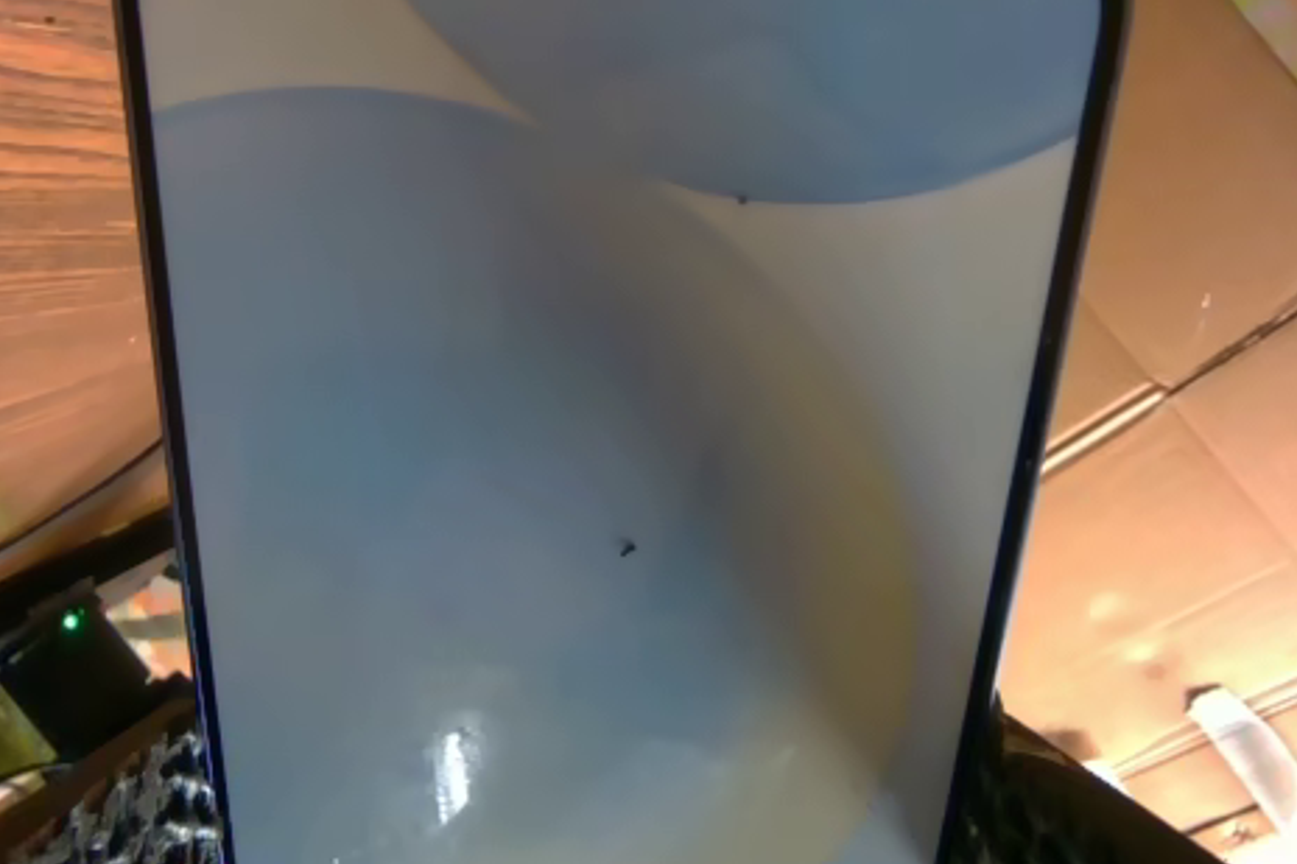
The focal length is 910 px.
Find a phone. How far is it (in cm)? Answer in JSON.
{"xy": [613, 188], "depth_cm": 7.1}
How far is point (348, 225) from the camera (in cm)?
7.2
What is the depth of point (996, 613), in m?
0.08
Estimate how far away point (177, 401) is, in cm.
7.7
